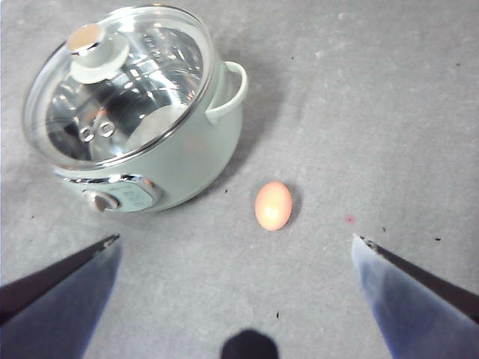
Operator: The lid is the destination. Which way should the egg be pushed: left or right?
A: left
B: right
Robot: A
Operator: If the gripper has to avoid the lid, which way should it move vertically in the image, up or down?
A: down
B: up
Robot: A
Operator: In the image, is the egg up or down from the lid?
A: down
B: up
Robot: A
